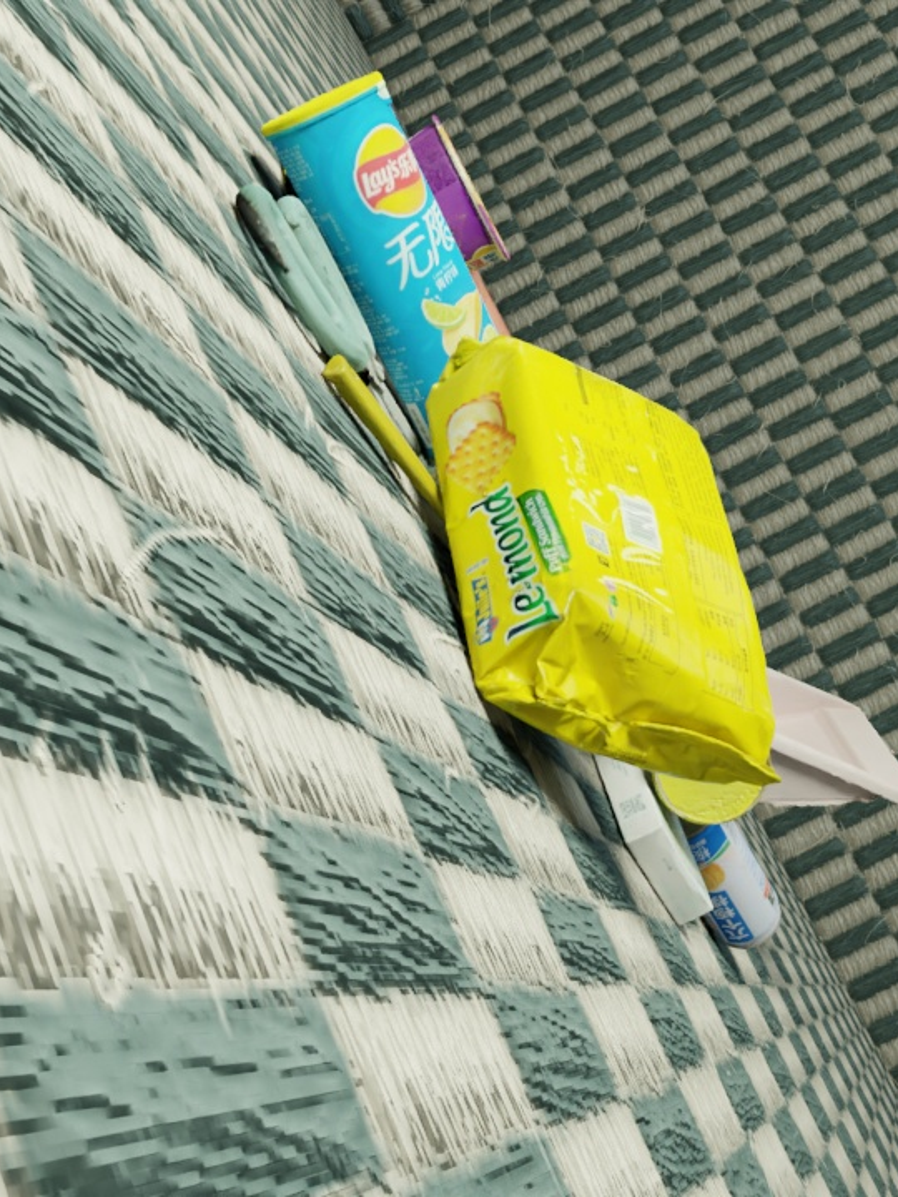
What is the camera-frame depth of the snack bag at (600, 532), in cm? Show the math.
Edges: (557, 356), (640, 768)
Physical span parallel to the image plane ≈ 20.8 cm
Span in the image = √((640 - 557)² + (768 - 356)²) = 420 px
Focal length ≈ 1530 px
Depth = focal length × physical span / span in the image = 1530 × 20.8 / 420 = 75.8 cm
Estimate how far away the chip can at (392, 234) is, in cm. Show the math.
Edges: (264, 122), (422, 436)
Physical span parallel to the image plane ≈ 19.8 cm
Span in the image = √((422 - 264)² + (436 - 122)²) = 352 px
Depth = focal length × physical span / span in the image = 1530 × 19.8 / 352 = 86.1 cm
